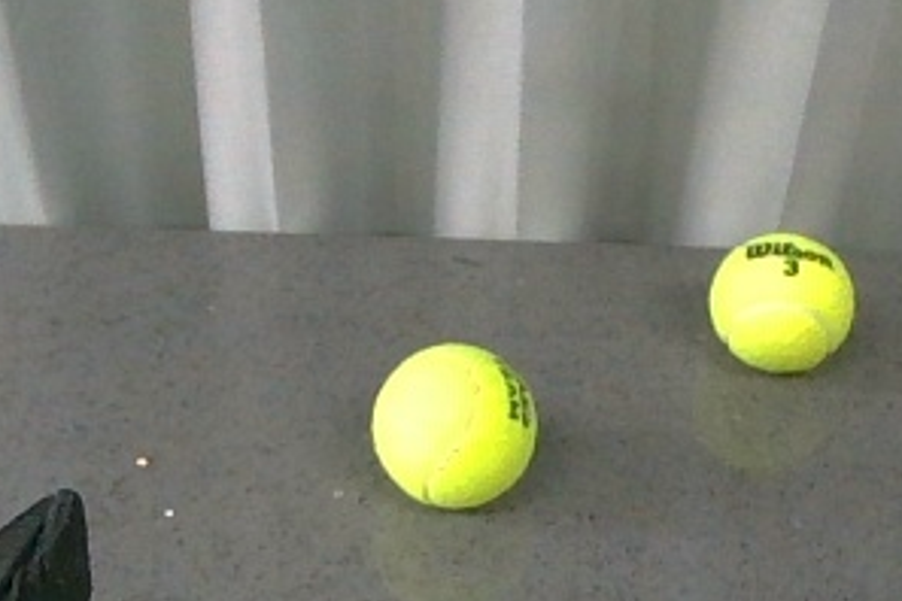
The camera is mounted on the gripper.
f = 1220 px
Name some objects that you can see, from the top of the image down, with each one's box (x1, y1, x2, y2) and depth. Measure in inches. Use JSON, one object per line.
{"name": "yellow tennis ball", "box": [711, 231, 856, 373], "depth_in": 22.5}
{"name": "yellow tennis ball", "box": [371, 343, 538, 510], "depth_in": 18.8}

